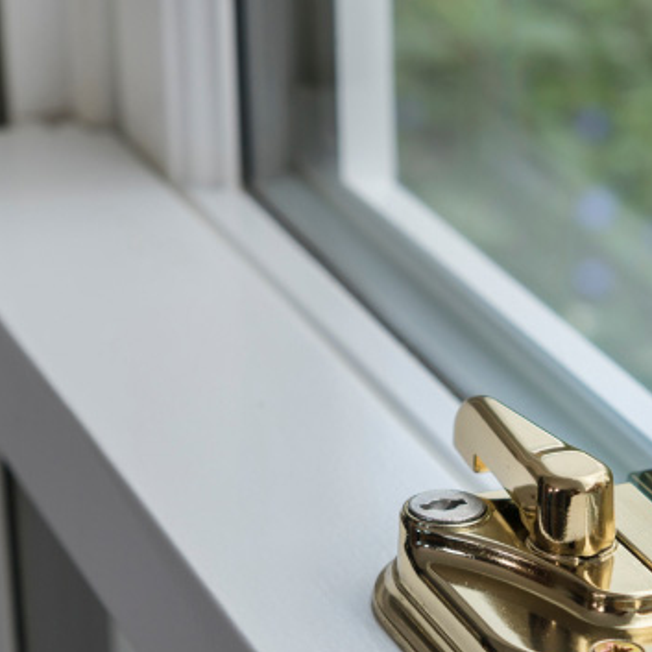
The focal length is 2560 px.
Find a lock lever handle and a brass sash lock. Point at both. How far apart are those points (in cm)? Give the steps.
Lock lever handle: pixel (542, 479), depth ≈ 36.5 cm
Brass sash lock: pixel (573, 604), depth ≈ 36.7 cm
Difference in the image plane ≈ 1.9 cm
Depth difference = 36.7 - 36.5 = 0.2 cm
Distance = sqrt(difference in the image plane^2 + depth difference^2) = sqrt(1.9^2 + 0.2^2) = 1.9 cm
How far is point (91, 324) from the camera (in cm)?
48.8
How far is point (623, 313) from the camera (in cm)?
47.4
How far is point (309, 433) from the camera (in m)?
0.441
